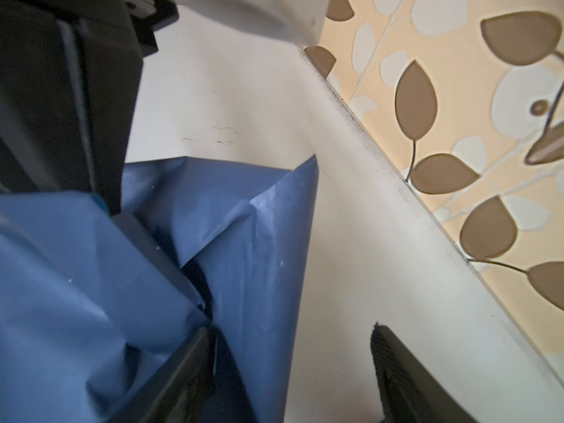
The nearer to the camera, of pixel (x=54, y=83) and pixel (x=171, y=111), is pixel (x=54, y=83).
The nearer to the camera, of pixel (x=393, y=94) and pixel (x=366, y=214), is pixel (x=366, y=214).
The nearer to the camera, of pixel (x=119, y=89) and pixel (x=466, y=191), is pixel (x=119, y=89).
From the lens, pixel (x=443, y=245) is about 14.9 in away.
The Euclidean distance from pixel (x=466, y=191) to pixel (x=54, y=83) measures 18.3 in.
